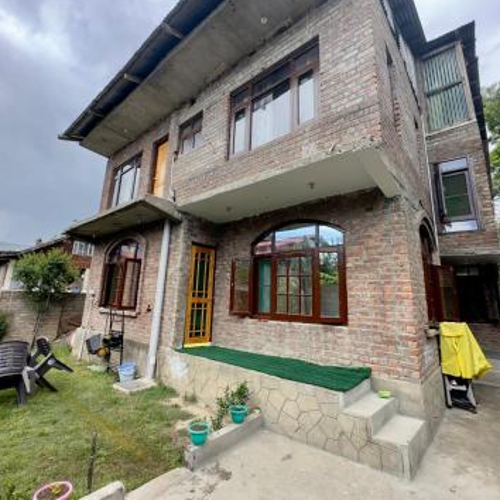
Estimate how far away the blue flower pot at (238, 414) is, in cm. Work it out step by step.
Edges: (238, 404), (238, 424)
Physical size ~ 25.8 cm
Size in the image = 424 - 404 = 20 px
Focal length ~ 280 px
Depth = focal length * physical size / size in the image = 280 * 25.8 / 20 = 361.2 cm
